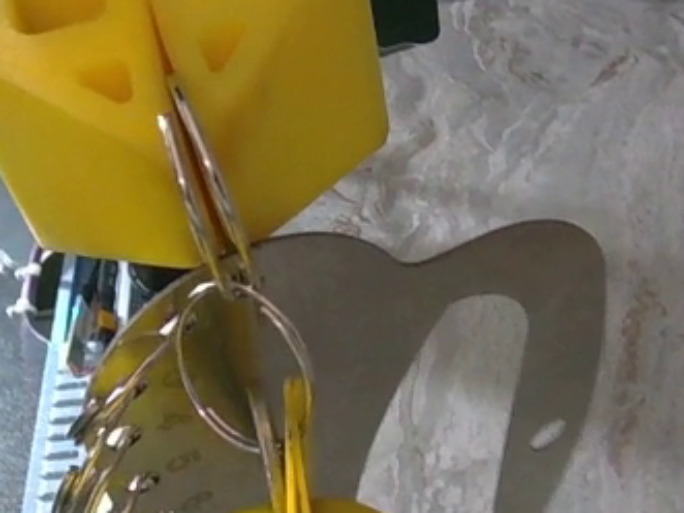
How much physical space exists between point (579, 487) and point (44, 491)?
0.268 m

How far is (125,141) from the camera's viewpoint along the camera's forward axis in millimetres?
76

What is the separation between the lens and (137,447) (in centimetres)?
10.1

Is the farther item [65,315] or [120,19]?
[65,315]

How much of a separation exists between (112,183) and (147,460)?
0.040 m

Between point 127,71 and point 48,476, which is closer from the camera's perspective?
point 127,71

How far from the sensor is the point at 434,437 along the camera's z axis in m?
0.415

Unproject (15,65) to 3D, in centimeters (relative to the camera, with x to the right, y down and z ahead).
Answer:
(-3.4, -2.0, 8.1)

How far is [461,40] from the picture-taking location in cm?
63.2

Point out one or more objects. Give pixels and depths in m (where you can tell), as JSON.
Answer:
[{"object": "cut-out", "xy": [486, 336], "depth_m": 0.453}, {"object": "steel keyring", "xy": [197, 178]}]

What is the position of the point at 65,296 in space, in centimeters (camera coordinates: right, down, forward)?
(-17.3, 2.5, 49.3)

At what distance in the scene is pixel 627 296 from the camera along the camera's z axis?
1.523ft

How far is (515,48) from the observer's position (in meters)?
0.620

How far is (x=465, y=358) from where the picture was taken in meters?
0.444

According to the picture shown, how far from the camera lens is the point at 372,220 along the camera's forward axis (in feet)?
1.694

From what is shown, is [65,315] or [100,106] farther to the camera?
[65,315]

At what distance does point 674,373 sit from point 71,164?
40.7cm
